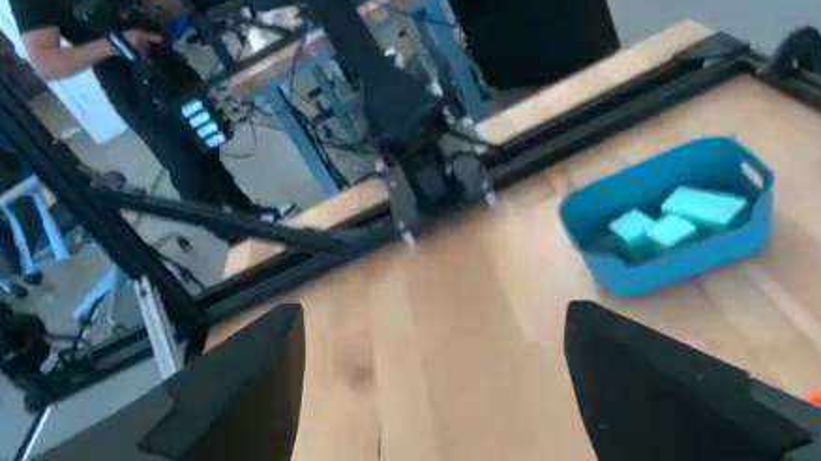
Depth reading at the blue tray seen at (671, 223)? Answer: 49.1 cm
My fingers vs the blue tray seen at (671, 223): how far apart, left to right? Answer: 22.2 cm right
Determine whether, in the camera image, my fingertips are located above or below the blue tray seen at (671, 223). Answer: below
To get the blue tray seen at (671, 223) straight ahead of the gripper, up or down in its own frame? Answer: down
